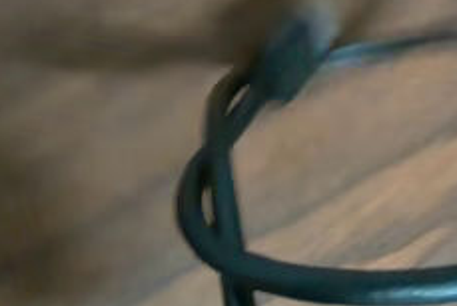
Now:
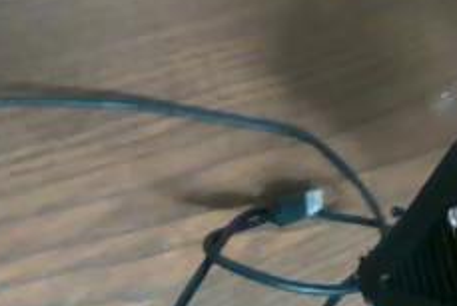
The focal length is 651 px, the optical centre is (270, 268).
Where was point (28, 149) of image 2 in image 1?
out of view
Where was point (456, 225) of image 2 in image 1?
moved
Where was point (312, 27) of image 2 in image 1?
out of view
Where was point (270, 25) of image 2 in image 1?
out of view
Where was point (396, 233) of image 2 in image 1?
moved
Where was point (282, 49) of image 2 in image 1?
out of view
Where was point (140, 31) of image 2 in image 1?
out of view
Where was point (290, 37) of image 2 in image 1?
out of view
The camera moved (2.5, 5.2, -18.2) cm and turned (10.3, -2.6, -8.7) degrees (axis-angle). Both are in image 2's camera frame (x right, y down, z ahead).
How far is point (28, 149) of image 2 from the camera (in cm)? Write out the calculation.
Match in image 1: out of view, so can't triangulate
Depth by eye ≈ 30.6 cm
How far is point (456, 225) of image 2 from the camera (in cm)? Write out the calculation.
Match in image 1: it moved, so can't triangulate
Depth by eye ≈ 18.7 cm
